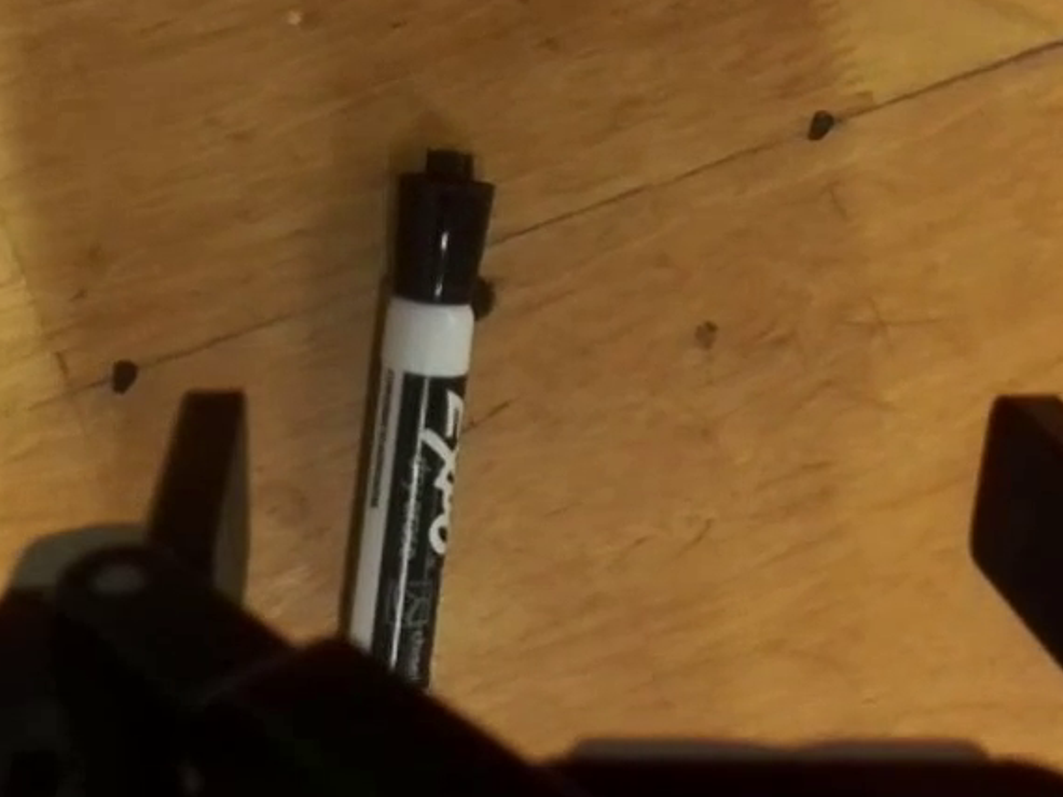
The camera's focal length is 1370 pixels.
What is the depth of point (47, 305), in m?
0.26
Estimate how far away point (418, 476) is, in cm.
25.9
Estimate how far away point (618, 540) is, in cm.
28.3
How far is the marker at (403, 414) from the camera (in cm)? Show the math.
Actual size ≈ 1.8 cm
Edges: (370, 410), (462, 422)
Size in the image = √((462 - 370)² + (422 - 410)²) = 93 px
Distance from the camera = focal length × actual size / size in the image = 1370 × 1.8 / 93 = 26.5 cm
